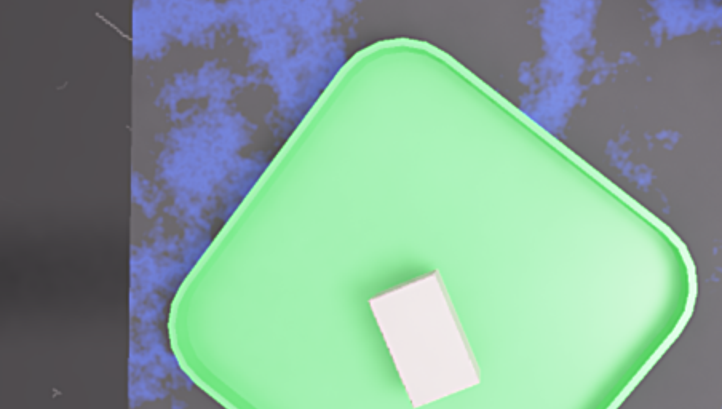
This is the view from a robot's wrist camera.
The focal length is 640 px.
[request] Is the spot at (438, 392) nearer to the camera than the spot at (179, 261), or the other way round? Return JSON.
[reply] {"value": "spot at (438, 392)"}
[request] Is the block at pixel (425, 337) nearer to the camera than the spot at (125, 232), or the other way round? Return JSON.
[reply] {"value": "block at pixel (425, 337)"}
[request] Is the spot at (392, 328) nearer to the camera than the spot at (197, 63), or the other way round? Return JSON.
[reply] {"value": "spot at (392, 328)"}
[request] How far into the scene is the tray at pixel (503, 261), counting from the camera? In millimeters, please. Return JSON.
[reply] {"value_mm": 248}
[request] How far from the camera would you say the spot at (412, 8) is? In millimeters, please. Return JSON.
[reply] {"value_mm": 258}
[request] Depth to the spot at (674, 253), please. In millimeters, please. Return JSON.
[reply] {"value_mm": 234}
[request] Between the spot at (438, 392) and the block at pixel (425, 337), what's the distance? In millimeters, please. Return JSON.
[reply] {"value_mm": 21}
